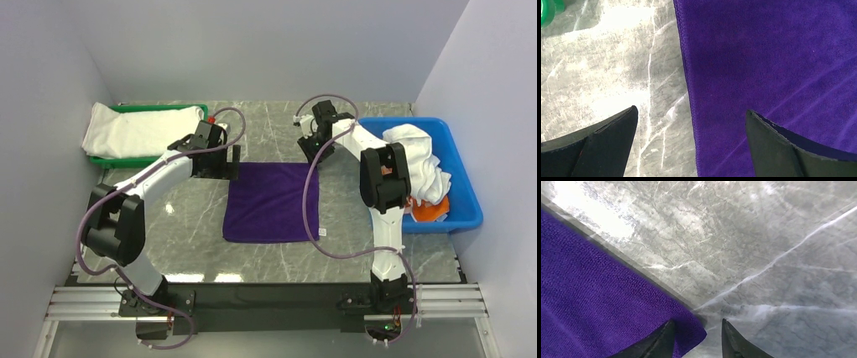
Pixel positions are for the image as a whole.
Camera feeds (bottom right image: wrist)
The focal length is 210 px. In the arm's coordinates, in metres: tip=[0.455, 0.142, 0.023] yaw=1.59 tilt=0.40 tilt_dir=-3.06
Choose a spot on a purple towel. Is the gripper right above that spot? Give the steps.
Purple towel: pixel (583, 305)
Spot straight below the gripper: (697, 323)
Error right in the picture ~ -0.080 m
Error up in the picture ~ 0.014 m
Picture right, in the arm's axes = (cos(yaw), sin(yaw)) = (cos(1.59), sin(1.59)) = (-0.019, 1.000)
Picture up, in the arm's axes = (-sin(yaw), cos(yaw)) = (-1.000, -0.019)
Move = error right * picture right + error up * picture up = -0.080 * (-0.019, 1.000) + 0.014 * (-1.000, -0.019) = (-0.012, -0.080) m
Target = tip + move = (0.455, 0.142) + (-0.012, -0.080) = (0.443, 0.062) m
Length of the move = sqrt((-0.012)**2 + (-0.080)**2) = 0.081 m
Lined up (within 0.02 m)? 0.081 >= 0.02, so no
